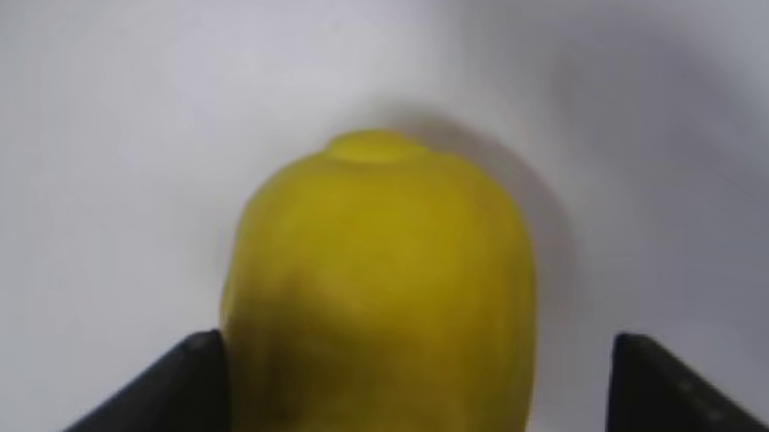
Query: Compute the lateral displacement of the lemon from the center of the fingertips. Use a full sentence.
Result: To line the gripper up with the lemon, it needs to move 0.7 centimeters to the left.
Query: In the gripper's own coordinates, how far up or down is the lemon from its approach axis? Use a full sentence.
Result: From the hand camera's perspective, the lemon is offset from the gripper centerline by 1.5 centimeters up.
